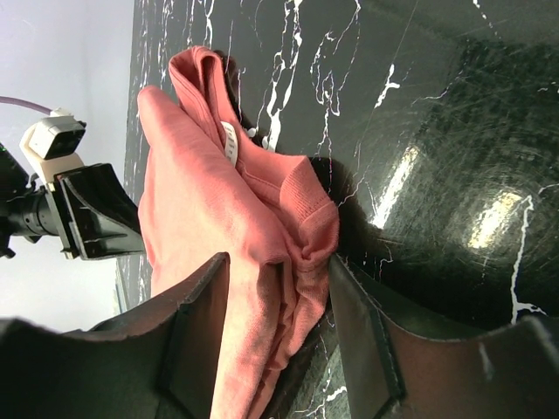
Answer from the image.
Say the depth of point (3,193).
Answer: Roughly 37.9 cm.
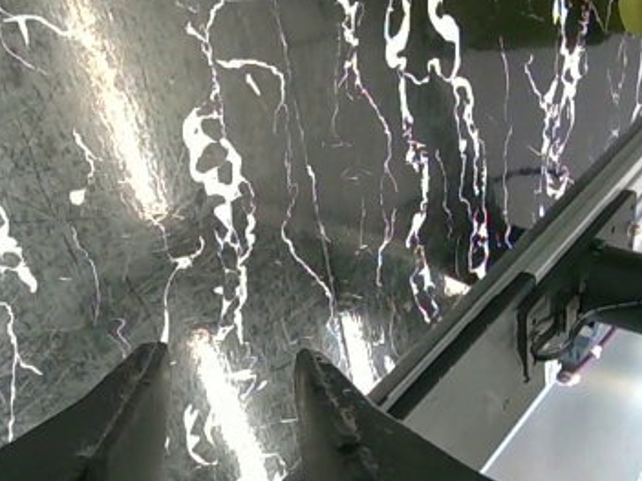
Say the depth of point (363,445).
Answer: Roughly 9.2 cm.
